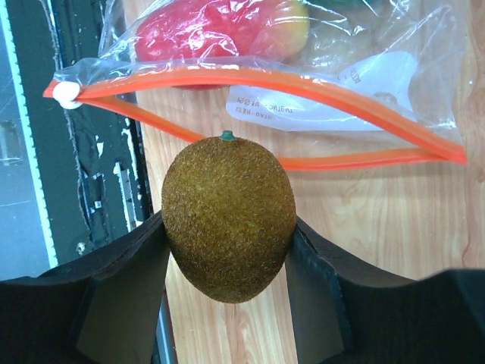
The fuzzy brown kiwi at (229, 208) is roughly 0.051 meters across.
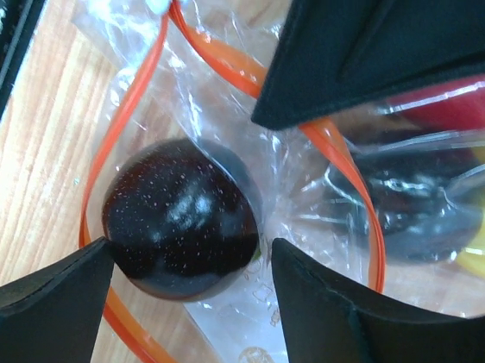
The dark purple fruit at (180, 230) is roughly 0.062 meters across.
